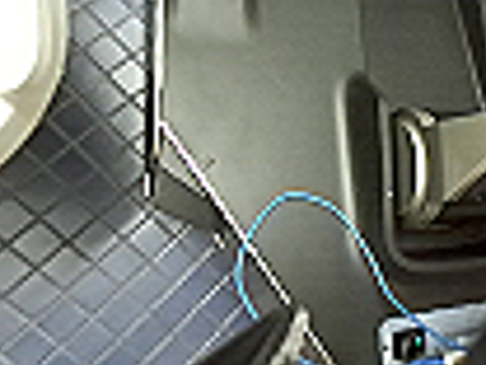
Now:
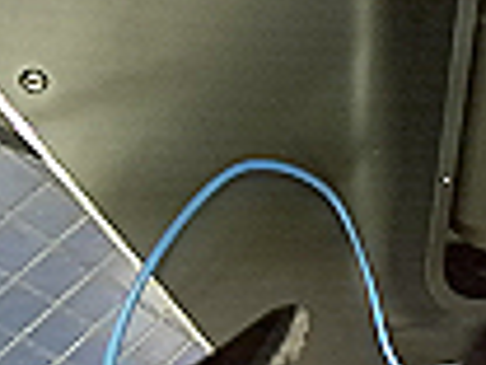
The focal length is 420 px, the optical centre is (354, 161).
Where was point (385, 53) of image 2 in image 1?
[354, 141]
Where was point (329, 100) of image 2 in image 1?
[330, 164]
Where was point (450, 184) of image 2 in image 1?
[392, 196]
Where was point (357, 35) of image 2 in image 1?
[340, 135]
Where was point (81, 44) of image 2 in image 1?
[227, 146]
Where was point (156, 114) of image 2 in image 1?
[256, 173]
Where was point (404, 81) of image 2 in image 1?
[363, 152]
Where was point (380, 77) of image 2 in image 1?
[353, 152]
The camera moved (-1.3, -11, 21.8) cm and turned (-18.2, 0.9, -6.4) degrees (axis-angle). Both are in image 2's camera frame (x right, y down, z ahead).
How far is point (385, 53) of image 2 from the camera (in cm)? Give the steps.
In image 1: (354, 141)
Lens distortion: small
With the camera's turn undone = (354, 141) rotated by (18.2, -0.9, 6.4) degrees = (357, 0)
Disparity in y = 0 − 53 = -53 px
Pixels from centre = 0 − 161 = -161 px
Depth = (focal length × move down − pixels from centre × move ahead) / disparity = (420 × (-11) − (-161) × 21.8) / (-53) = (-4620 − (-3509.8)) / (-53) = -1110.2 / (-53) = 20.9 cm
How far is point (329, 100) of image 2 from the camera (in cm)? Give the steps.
In image 1: (330, 164)
Lens distortion: small
With the camera's turn undone = (330, 164) rotated by (18.2, -0.9, 6.4) degrees = (330, 23)
Disparity in y = 23 − 100 = -77 px
Pixels from centre = 23 − 161 = -138 px
Depth = (focal length × move down − pixels from centre × move ahead) / disparity = (420 × (-11) − (-138) × 21.8) / (-77) = (-4620 − (-3008.4)) / (-77) = -1611.6 / (-77) = 20.9 cm
